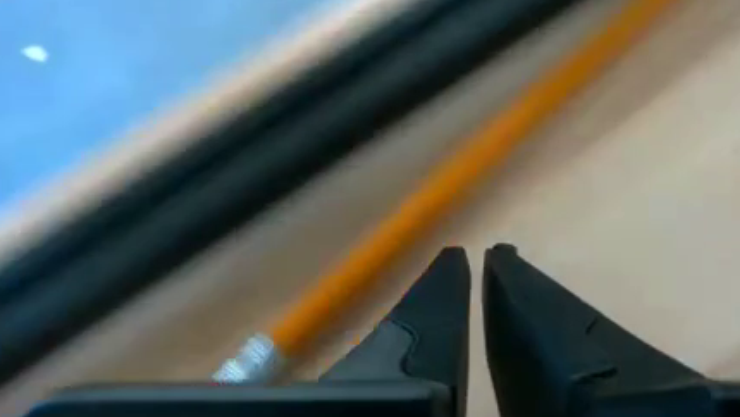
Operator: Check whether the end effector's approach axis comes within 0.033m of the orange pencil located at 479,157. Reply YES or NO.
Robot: YES
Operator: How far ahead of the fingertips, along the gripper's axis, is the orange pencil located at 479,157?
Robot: 3.0cm
